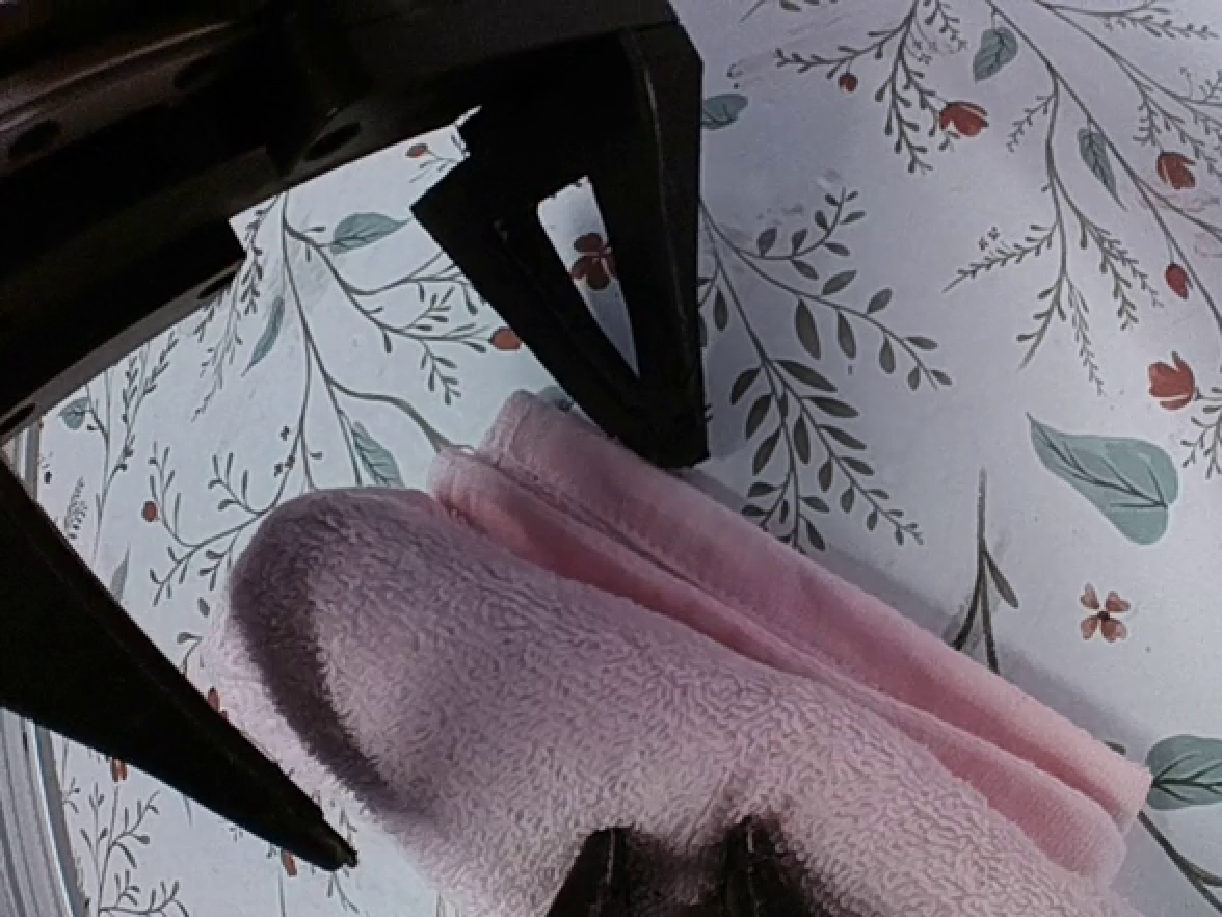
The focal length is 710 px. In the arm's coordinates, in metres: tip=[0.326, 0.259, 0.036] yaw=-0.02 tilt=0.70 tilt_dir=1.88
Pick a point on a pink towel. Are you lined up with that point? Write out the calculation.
Pink towel: at (547, 487)
Where the gripper would land if lowered vertically: (677, 857)
Offset right in the picture ≈ -0.036 m
Offset up in the picture ≈ 0.065 m
Picture right, in the arm's axes = (cos(yaw), sin(yaw)) = (cos(-0.02), sin(-0.02)) = (1.000, -0.020)
Picture up, in the arm's axes = (-sin(yaw), cos(yaw)) = (0.020, 1.000)
Move = offset right * picture right + offset up * picture up = -0.036 * (1.000, -0.020) + 0.065 * (0.020, 1.000) = (-0.035, 0.066) m
Target = tip + move = (0.326, 0.259) + (-0.035, 0.066) = (0.291, 0.325) m
Length of the move = sqrt((-0.035)^2 + 0.066^2) = 0.075 m
Lined up (within 0.02 m)? 0.075 >= 0.02, so no
